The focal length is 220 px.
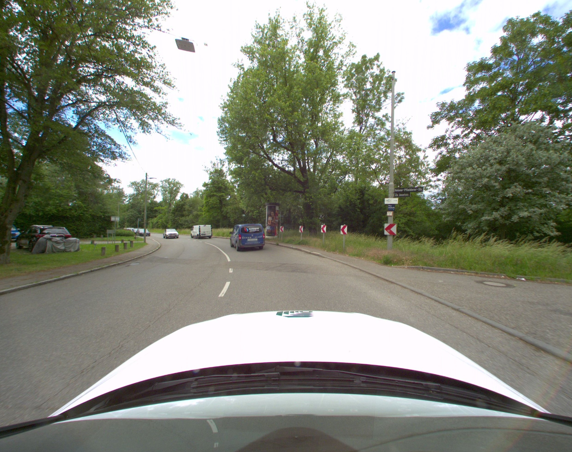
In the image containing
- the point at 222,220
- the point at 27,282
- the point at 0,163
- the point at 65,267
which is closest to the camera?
the point at 27,282

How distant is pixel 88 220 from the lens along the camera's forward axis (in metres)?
27.9

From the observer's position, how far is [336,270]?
767cm

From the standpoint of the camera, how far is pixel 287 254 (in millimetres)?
12677

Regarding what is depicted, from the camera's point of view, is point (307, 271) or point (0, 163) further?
point (0, 163)

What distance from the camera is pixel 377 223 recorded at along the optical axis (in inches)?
700

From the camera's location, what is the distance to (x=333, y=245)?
1373cm

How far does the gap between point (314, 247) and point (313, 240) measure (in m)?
0.88

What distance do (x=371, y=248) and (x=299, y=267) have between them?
4.30 m

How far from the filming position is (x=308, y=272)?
7.48 metres

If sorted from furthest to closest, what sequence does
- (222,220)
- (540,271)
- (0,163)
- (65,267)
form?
(222,220) > (0,163) > (65,267) > (540,271)

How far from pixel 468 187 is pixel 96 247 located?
26.3 m

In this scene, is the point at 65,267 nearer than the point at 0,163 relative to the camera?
Yes

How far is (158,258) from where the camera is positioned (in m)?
13.4

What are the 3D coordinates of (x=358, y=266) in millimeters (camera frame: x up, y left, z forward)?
(-1470, -2642, 8026)

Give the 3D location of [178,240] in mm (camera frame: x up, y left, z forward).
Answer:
(-1942, 14874, 31168)

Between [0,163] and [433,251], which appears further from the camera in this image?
[0,163]

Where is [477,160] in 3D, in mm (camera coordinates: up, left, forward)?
(3245, -9690, 11006)

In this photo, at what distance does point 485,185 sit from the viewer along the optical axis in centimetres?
1099

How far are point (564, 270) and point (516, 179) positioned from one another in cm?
709

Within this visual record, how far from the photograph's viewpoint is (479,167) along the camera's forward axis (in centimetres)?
1037

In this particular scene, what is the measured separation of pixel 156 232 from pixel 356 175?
2392 inches

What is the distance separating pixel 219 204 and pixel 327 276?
44.3 meters
